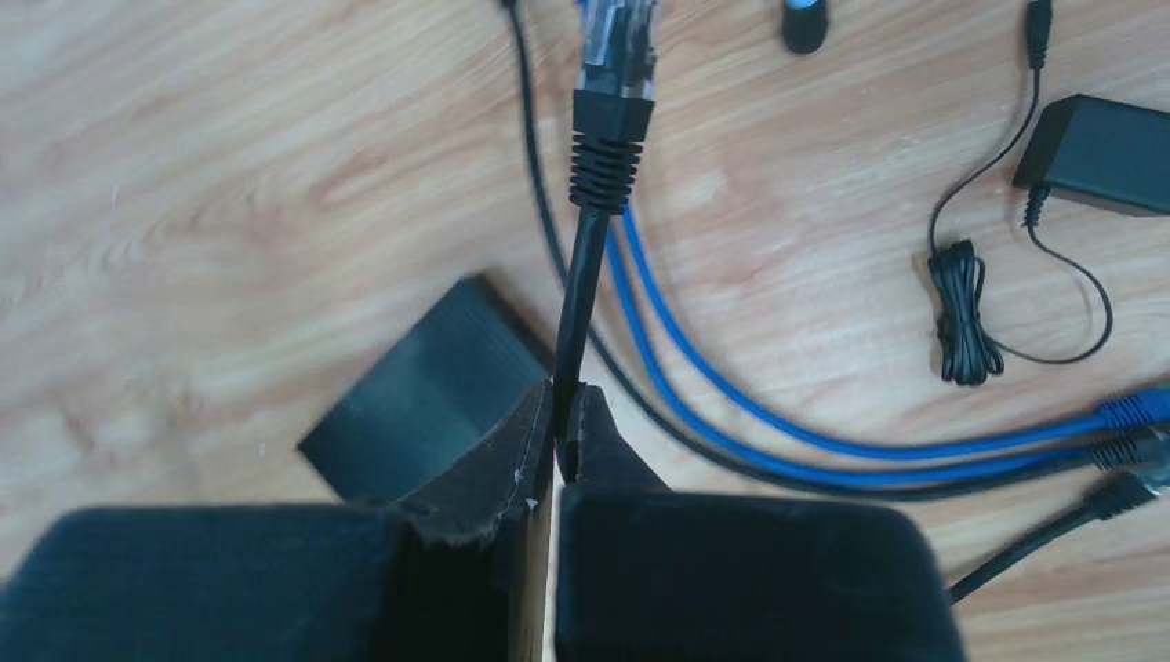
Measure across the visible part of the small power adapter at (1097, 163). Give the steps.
Actual span ≈ 3.7 cm
Edge pixels: (1089, 204), (1112, 101)
Span in the image = sqrt((1112 - 1089)^2 + (204 - 101)^2) = 106 px
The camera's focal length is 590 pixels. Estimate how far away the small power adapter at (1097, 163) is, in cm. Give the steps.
Distance = focal length * actual span / span in the image = 590 * 3.7 / 106 = 20.6 cm
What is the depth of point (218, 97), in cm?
32.3
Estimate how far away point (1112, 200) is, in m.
0.224
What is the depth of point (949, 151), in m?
0.254
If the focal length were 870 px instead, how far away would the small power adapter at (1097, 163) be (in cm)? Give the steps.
Distance = focal length * actual span / span in the image = 870 * 3.7 / 106 = 30.4 cm
